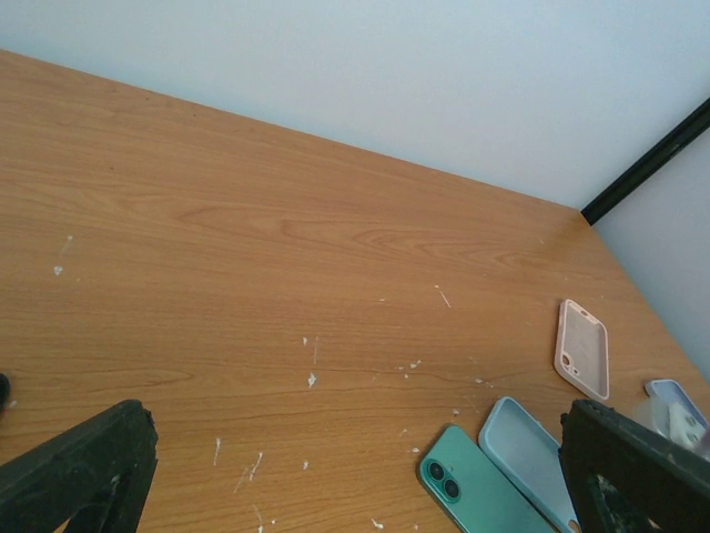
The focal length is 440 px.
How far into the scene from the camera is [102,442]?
0.08 metres

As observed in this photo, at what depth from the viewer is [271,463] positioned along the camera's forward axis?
315mm

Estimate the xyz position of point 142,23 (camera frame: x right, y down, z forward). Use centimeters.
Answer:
(-23.4, -27.3, 48.0)

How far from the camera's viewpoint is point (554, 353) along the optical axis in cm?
55.4

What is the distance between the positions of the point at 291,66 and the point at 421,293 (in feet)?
1.09

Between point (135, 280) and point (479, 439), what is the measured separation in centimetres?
34.1

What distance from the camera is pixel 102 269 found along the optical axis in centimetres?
35.3

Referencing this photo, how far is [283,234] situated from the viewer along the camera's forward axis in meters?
0.47

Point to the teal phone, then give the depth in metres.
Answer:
[478,494], 0.370 metres

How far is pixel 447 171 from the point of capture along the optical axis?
762 mm

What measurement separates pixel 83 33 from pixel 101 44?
1.9 cm

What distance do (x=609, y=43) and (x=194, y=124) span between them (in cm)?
59.6

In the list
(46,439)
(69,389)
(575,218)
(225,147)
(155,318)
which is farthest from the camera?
(575,218)

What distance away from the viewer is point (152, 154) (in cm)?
46.1

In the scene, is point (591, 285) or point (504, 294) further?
point (591, 285)

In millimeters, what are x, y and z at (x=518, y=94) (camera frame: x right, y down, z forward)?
(258, -267, 665)

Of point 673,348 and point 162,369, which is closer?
point 162,369

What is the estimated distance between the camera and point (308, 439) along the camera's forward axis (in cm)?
34.0
